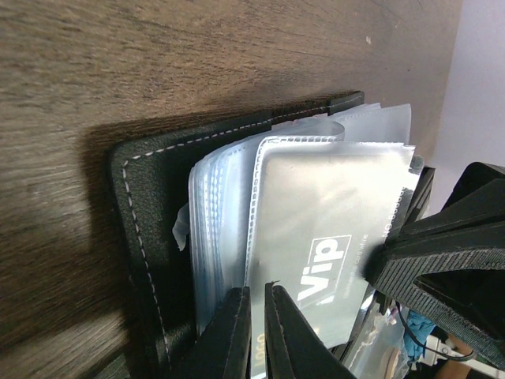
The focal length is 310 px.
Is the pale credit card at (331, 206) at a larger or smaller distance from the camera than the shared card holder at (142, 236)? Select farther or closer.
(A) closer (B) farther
B

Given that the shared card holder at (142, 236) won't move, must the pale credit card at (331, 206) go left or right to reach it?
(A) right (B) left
B

